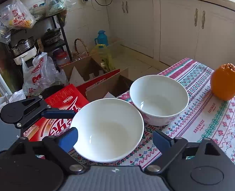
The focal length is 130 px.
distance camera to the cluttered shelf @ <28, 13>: 72 centimetres
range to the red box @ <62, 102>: 52 centimetres
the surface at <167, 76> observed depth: 34 centimetres
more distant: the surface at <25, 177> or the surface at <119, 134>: the surface at <119, 134>
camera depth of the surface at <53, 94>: 57 centimetres
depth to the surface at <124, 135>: 21 centimetres
